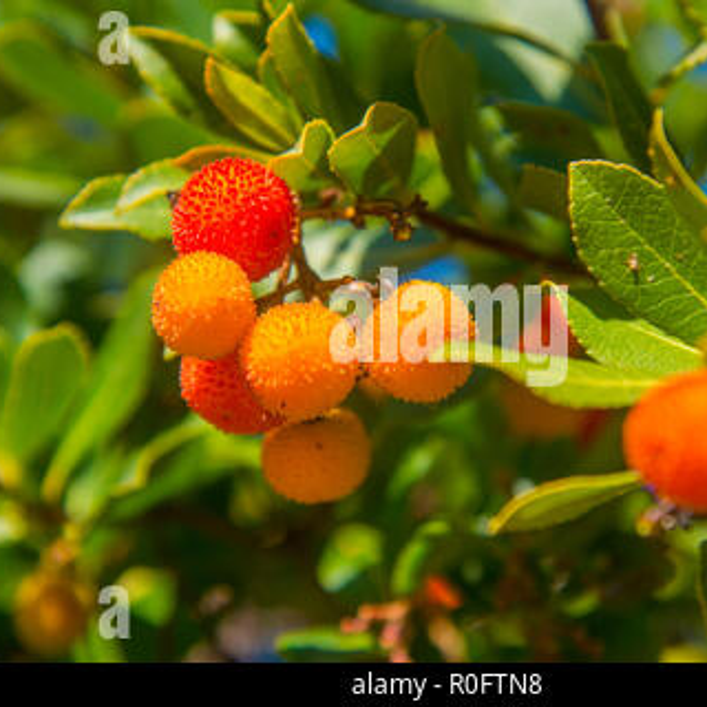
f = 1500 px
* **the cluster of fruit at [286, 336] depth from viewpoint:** 22.6 centimeters.
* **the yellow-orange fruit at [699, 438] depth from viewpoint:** 19.6 centimeters.
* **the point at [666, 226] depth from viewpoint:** 22.9 centimeters.
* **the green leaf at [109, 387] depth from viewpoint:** 33.5 centimeters.
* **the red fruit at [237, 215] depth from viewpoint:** 23.1 centimeters.
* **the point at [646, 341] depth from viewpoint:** 23.0 centimeters.
